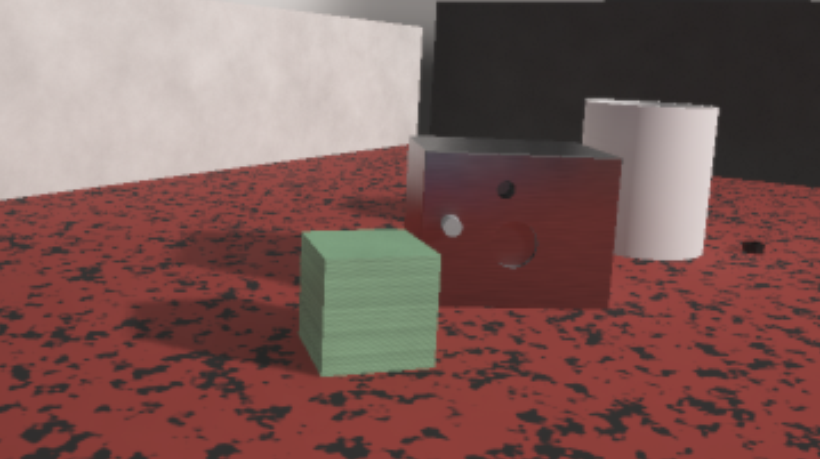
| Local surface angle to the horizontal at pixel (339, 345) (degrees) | 90 |
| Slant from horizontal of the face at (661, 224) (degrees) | 90 |
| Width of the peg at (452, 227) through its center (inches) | 0.4 |
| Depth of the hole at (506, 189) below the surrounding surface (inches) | 0.5 |
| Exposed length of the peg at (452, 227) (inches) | 0.4 |
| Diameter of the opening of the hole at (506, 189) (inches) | 0.4 |
